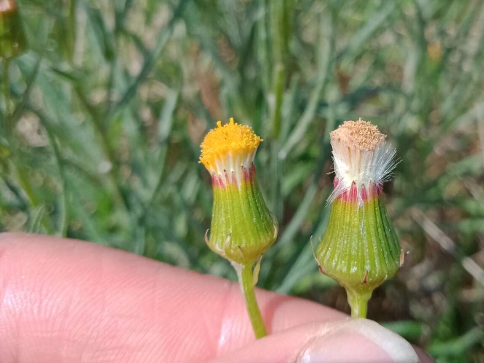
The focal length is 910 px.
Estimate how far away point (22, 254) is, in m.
0.11
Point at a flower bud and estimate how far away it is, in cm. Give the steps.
Pixel: (359, 214)
Opposite edges: (359, 316), (361, 119)
Apparent size = √((361 - 359)² + (316 - 119)²) = 197 px
True size ≈ 1.8 cm
Depth = focal length × true size / apparent size = 910 × 1.8 / 197 = 8.3 cm
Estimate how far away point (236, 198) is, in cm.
8.5
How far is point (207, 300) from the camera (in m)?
0.12
